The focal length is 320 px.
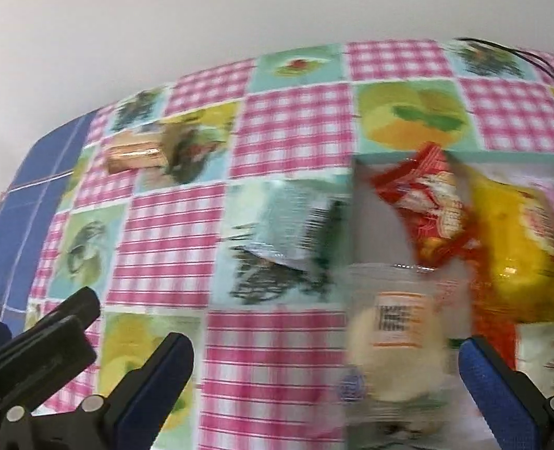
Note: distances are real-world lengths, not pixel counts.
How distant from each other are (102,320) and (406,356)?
0.275m

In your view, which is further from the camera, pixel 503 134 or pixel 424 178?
pixel 503 134

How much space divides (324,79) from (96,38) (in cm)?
38.5

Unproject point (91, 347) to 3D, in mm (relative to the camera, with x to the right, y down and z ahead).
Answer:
(-74, 45, 104)

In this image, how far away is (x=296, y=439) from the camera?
0.179m

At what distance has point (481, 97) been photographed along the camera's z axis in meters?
0.269

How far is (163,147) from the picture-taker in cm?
31.9

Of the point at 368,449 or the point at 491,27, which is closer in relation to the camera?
the point at 368,449

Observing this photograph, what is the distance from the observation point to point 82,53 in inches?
16.52

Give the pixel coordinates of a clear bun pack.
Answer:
[395, 332]

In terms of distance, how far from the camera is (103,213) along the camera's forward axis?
1.128ft

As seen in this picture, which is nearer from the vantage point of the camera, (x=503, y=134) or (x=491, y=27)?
(x=503, y=134)

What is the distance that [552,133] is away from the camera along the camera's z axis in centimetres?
22.6

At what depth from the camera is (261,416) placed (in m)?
0.193

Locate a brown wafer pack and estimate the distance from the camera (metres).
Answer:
(132, 153), 0.323 metres

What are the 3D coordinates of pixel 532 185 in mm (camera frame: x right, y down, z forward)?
(215, -38, 209)

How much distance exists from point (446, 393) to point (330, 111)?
272 mm

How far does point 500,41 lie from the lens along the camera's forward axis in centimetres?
31.1

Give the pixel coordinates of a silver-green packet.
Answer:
[288, 222]

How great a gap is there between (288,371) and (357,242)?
10.4 centimetres
